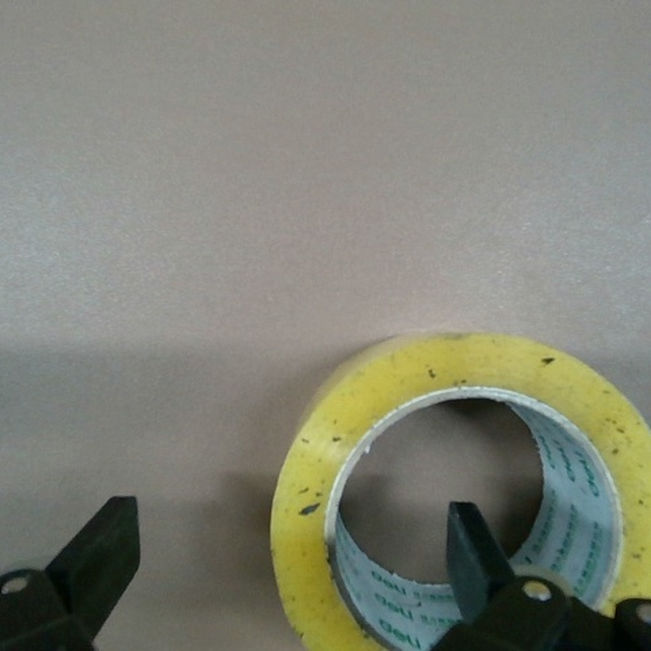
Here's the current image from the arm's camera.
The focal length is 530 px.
Measured sideways from the fingers, the position of the tape at (x=604, y=532) is 87 mm to the right.
